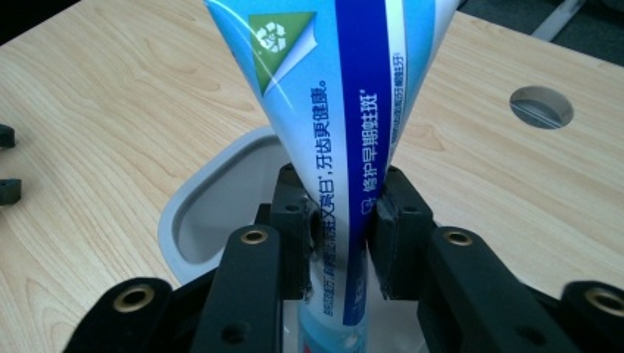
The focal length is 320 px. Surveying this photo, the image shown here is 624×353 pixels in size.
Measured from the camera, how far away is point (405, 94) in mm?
73

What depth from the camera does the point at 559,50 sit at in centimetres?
30.4

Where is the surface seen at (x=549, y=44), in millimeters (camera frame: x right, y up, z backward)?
(232, 128, -309)

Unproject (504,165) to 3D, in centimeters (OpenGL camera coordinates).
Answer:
(15.1, 0.8, -24.9)

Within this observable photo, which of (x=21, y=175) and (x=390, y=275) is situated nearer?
(x=390, y=275)

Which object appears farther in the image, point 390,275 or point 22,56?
point 22,56

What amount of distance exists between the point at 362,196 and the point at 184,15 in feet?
1.35

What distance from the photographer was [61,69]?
365 mm

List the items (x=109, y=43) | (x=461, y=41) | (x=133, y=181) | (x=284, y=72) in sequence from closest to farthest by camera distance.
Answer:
(x=284, y=72) → (x=133, y=181) → (x=461, y=41) → (x=109, y=43)

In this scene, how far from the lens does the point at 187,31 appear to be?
1.242 feet

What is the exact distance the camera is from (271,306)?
2.09 inches

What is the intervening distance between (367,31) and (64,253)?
0.29 meters

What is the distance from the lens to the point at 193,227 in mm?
133

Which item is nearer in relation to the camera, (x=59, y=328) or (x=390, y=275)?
(x=390, y=275)

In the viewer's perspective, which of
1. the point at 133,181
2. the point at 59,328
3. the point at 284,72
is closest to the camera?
the point at 284,72

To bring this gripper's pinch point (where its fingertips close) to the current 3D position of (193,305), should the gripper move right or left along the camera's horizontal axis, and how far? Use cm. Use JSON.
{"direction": "left", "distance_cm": 3.3}

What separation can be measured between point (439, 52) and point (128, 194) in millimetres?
320

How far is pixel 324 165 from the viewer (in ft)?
0.26

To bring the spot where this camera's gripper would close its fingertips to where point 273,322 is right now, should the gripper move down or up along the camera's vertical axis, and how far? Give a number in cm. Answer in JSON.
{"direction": "down", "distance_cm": 1.6}

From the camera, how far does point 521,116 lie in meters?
0.27

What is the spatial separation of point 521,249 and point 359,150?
0.20m

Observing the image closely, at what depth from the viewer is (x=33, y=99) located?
1.132 ft

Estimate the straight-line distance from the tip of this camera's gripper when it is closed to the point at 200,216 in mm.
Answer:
62

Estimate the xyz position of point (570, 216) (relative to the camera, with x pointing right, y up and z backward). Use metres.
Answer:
(0.183, -0.029, -0.224)

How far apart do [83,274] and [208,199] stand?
174 millimetres

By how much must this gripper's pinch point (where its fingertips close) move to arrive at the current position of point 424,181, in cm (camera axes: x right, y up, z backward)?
(7.9, 0.2, -13.7)

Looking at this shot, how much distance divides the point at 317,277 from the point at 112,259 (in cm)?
21.5
